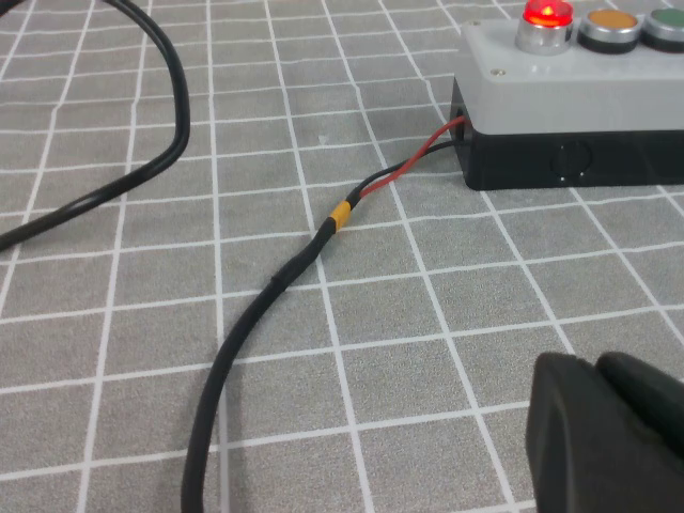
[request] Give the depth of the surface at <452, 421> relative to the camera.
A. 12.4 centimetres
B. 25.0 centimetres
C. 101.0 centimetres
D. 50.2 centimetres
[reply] B
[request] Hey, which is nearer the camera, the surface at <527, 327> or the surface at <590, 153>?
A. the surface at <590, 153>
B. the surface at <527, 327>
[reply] B
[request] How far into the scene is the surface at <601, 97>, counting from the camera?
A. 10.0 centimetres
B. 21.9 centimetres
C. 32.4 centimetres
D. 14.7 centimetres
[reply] C
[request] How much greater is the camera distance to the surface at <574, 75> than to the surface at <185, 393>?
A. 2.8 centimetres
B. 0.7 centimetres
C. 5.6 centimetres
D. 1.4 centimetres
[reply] C
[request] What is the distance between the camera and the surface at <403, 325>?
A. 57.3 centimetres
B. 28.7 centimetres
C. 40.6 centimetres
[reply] B
